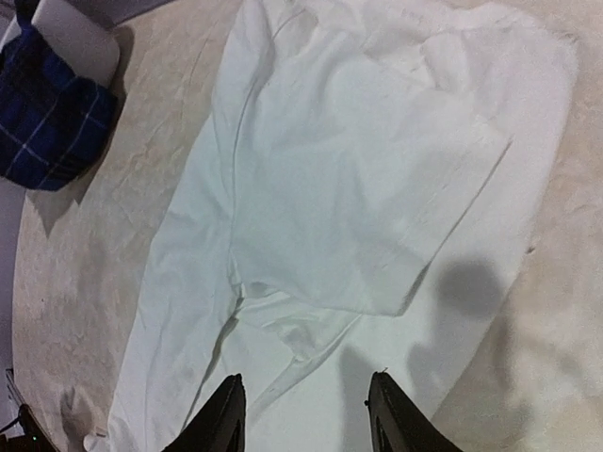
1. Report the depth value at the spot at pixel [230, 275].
22.5 cm.
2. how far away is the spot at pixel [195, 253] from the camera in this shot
24.1 cm.
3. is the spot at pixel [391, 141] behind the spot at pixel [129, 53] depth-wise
No.
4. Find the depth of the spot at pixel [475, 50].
17.3 cm.
